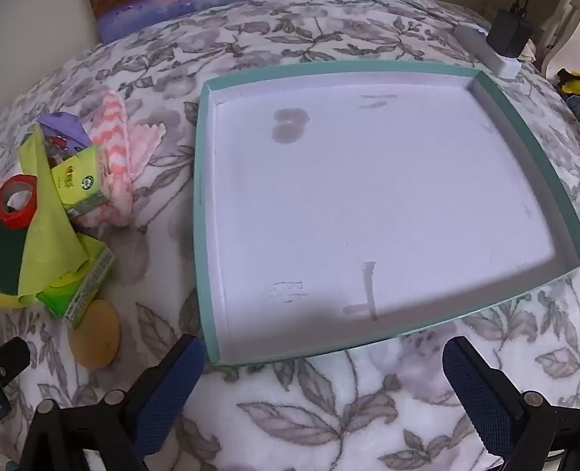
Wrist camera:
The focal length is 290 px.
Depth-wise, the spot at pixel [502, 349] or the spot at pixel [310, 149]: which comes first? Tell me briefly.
The spot at pixel [502, 349], by the look of it.
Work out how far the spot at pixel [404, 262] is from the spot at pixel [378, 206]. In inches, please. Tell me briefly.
Just about 1.7 in.
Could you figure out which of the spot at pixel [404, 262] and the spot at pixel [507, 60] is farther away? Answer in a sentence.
The spot at pixel [507, 60] is further away.
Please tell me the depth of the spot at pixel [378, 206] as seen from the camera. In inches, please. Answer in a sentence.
It's 7.7 in away.
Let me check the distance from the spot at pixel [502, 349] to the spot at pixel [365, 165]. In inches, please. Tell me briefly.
approx 6.7 in
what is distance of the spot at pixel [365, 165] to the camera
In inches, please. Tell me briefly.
Roughly 8.3 in.
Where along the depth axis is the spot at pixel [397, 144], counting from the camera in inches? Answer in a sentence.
It's about 8.6 in away.
